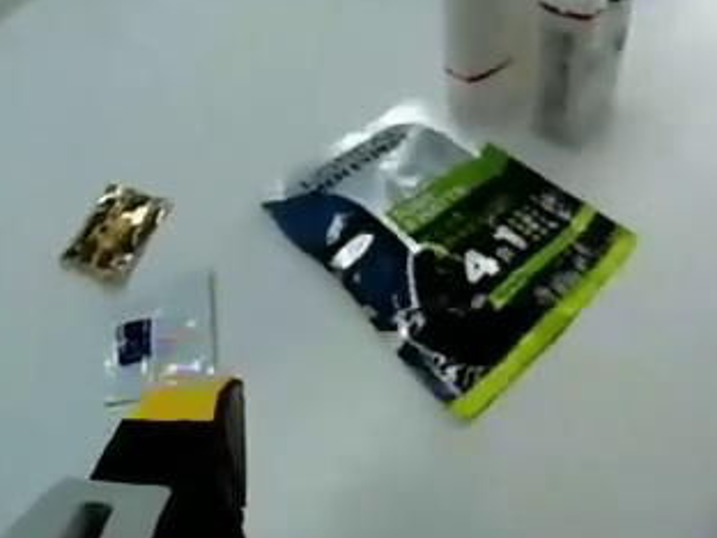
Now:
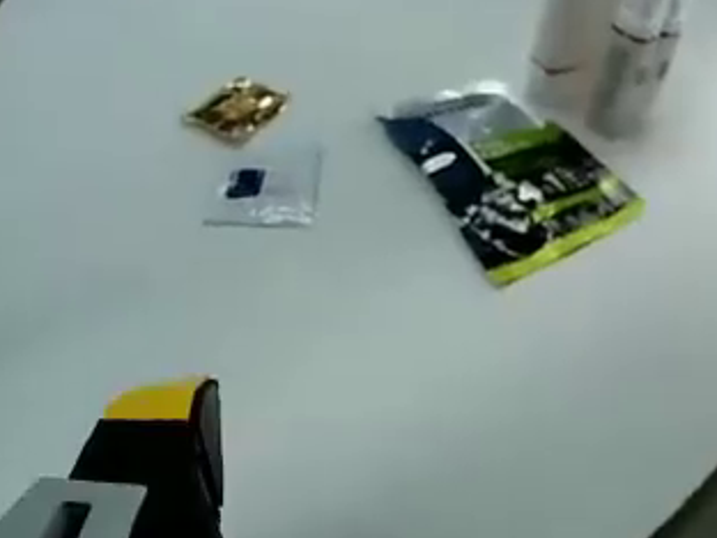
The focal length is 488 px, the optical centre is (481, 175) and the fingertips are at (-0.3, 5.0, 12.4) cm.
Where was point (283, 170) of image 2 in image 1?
[171, 312]
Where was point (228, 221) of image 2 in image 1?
[128, 399]
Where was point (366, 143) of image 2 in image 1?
[261, 246]
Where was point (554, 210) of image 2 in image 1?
[518, 283]
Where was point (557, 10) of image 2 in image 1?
out of view
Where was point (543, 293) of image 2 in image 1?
[523, 413]
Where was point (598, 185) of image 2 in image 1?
[569, 224]
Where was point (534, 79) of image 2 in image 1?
[455, 92]
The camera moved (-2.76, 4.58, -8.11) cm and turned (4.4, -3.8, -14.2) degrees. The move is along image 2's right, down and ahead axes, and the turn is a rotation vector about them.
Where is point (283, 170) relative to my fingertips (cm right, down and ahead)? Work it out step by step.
In image 1: (171, 312)
Lens distortion: too large to triangulate
Depth by eye ~ 27.8 cm
Right of the camera ~ -12.1 cm
Down from the camera ~ -0.4 cm
From the fingertips = (right, down, depth) - fingertips = (-12.1, -0.4, 27.8) - (-0.3, 5.0, 12.4) = (-11.8, -5.4, 15.4) cm
Would the fingertips close on that exact spot? no
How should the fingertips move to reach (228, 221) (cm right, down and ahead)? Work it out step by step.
In image 1: (128, 399)
Lens distortion: too large to triangulate
Depth by eye ~ 24.2 cm
Right of the camera ~ -14.0 cm
Down from the camera ~ 2.5 cm
From the fingertips = (right, down, depth) - fingertips = (-14.0, 2.5, 24.2) - (-0.3, 5.0, 12.4) = (-13.7, -2.5, 11.8) cm
Would the fingertips close on that exact spot? no
